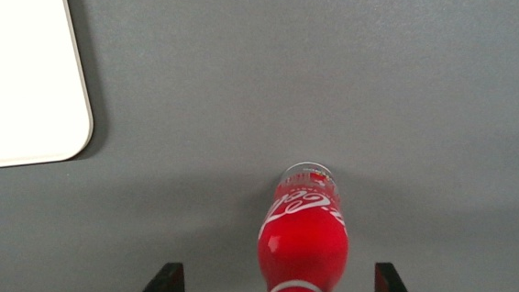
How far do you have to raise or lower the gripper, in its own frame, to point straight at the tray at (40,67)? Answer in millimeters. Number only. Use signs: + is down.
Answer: -102
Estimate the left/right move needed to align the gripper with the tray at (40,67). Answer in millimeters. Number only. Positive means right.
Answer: -194
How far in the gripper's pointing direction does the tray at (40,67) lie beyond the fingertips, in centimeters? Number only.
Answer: 13.5
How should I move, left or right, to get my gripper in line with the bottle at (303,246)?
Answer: right
